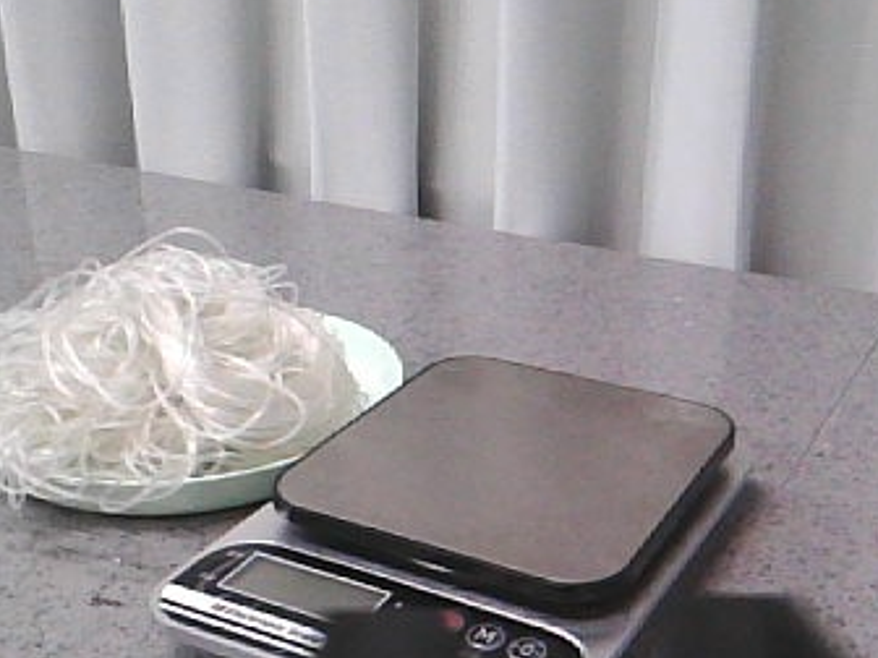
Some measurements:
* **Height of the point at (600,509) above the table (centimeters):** 3.6
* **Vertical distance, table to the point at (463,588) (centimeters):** 2.2
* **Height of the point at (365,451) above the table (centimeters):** 3.6
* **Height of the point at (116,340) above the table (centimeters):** 6.3
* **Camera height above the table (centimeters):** 25.9
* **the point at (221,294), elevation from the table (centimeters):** 7.3
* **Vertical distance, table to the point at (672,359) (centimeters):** 0.0
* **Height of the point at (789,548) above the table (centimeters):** 0.0
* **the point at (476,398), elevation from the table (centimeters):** 3.6
